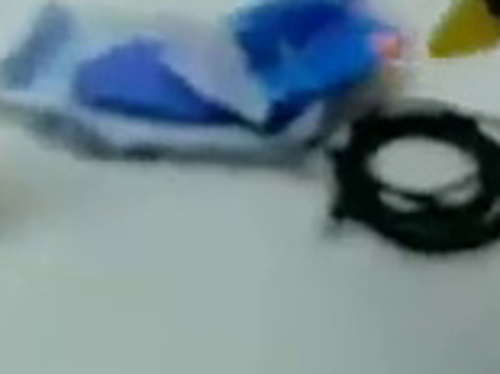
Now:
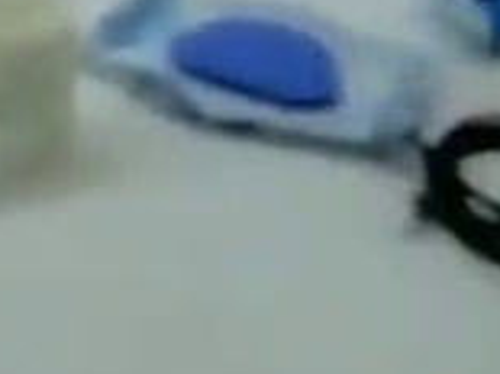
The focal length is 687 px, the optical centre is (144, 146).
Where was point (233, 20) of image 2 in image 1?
[132, 46]
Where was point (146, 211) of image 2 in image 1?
[63, 246]
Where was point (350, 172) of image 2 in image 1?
[260, 182]
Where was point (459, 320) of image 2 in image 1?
[386, 313]
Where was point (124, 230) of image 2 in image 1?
[42, 268]
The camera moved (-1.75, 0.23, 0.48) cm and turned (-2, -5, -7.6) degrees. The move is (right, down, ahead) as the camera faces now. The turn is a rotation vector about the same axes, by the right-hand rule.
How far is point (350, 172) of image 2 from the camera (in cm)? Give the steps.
In image 1: (260, 182)
Lens distortion: too large to triangulate
Depth ≈ 35.2 cm
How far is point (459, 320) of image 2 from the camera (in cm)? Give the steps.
In image 1: (386, 313)
Lens distortion: too large to triangulate
Depth ≈ 27.6 cm
